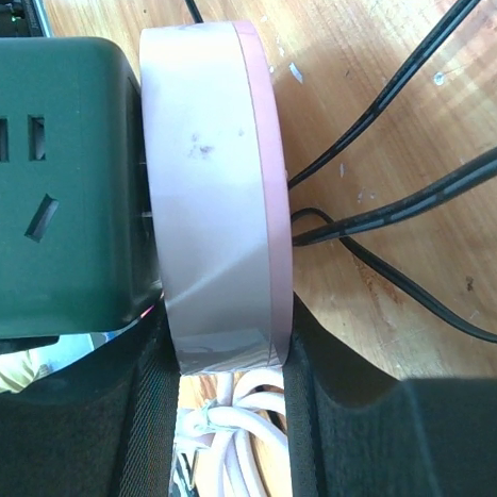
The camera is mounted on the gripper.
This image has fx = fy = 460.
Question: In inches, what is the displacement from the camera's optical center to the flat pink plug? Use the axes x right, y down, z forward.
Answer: (-0.3, -0.3, 3.6)

